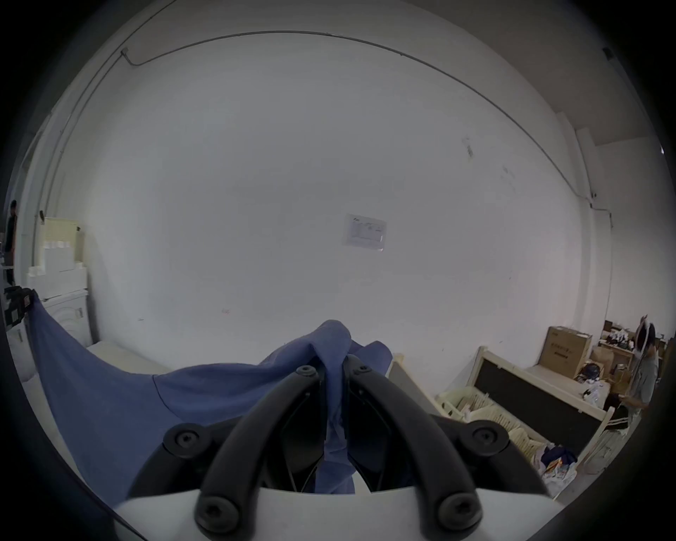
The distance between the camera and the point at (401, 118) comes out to 98 centimetres.
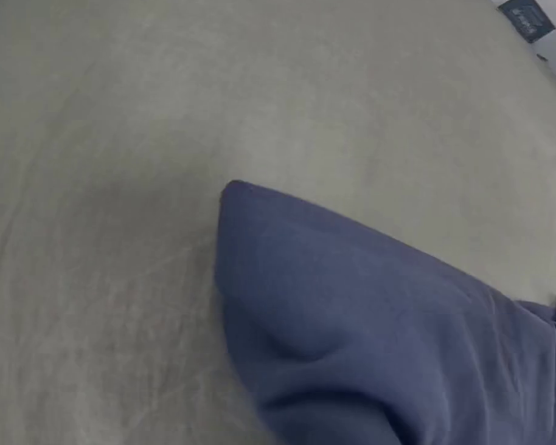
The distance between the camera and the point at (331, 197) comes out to 14 centimetres.
